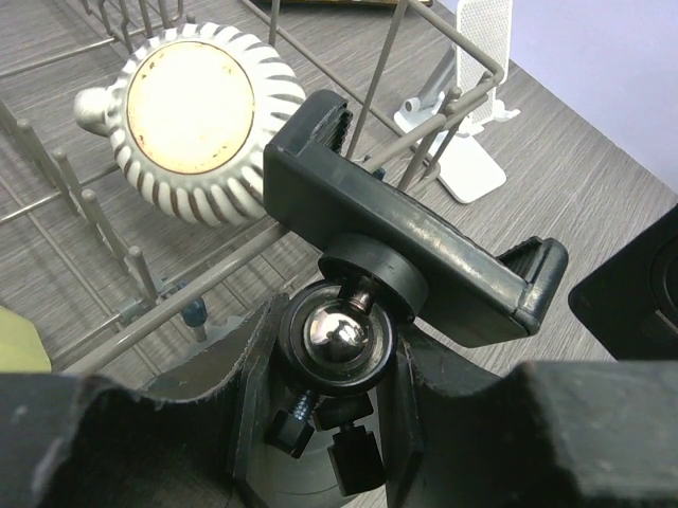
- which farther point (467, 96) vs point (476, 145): Point (476, 145)
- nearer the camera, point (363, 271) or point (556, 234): Point (363, 271)
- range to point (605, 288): 21 cm
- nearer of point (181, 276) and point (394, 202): Point (394, 202)
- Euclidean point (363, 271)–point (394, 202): 2 cm
